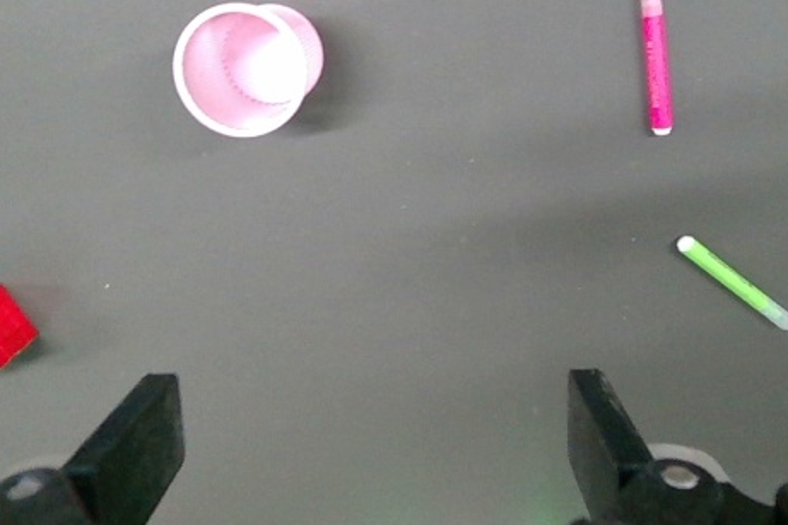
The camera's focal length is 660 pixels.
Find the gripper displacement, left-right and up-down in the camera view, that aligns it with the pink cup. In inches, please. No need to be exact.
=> To point right at the pink cup, I need to shift 5 inches to the left and 4 inches up.
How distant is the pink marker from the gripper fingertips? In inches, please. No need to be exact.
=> From the end effector fingertips to the pink marker it is 17 inches.
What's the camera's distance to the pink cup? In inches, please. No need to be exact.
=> Relative to the camera, the pink cup sits at a depth of 21 inches.
